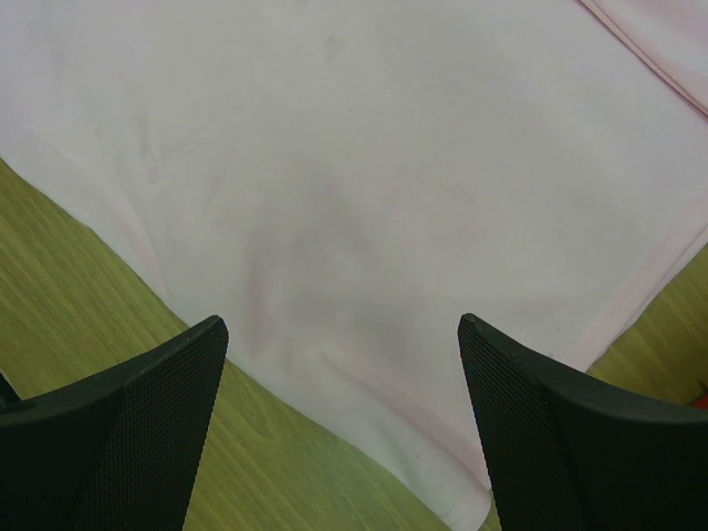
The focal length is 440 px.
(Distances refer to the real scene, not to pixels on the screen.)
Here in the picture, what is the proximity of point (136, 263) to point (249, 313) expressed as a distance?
2.91 inches

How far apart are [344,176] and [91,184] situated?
15.2cm

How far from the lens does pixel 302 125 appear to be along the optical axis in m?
0.250

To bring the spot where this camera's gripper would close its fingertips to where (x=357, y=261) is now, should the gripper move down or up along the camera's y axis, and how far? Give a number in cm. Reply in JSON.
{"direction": "up", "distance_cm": 2.3}

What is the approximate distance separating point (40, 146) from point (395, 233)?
0.217m

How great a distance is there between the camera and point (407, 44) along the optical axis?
245mm

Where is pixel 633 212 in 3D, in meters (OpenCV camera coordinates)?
(0.156, -0.031, 0.242)

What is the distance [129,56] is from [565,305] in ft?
0.958

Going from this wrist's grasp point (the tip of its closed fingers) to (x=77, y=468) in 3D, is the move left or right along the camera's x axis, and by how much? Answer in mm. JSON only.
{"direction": "left", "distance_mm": 41}

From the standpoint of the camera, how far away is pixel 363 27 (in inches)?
9.67

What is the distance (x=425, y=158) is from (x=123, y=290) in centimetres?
19.6

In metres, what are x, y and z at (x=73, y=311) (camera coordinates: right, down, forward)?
(-0.173, 0.027, 0.263)

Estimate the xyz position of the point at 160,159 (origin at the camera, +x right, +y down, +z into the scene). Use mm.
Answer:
(-116, -64, 255)

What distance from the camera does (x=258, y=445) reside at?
0.260m

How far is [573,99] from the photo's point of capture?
241mm

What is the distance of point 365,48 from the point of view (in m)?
0.246

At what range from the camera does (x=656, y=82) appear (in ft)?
0.786

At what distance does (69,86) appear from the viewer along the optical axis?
25.5 centimetres

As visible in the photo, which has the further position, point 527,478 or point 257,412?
point 257,412

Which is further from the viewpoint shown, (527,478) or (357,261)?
(357,261)

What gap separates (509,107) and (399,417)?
18.8 cm

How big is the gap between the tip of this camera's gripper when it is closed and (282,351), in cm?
11.7

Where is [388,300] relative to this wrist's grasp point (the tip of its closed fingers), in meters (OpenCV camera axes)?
(0.024, -0.001, 0.103)

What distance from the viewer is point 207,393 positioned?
132 mm

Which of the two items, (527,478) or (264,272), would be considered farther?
(264,272)
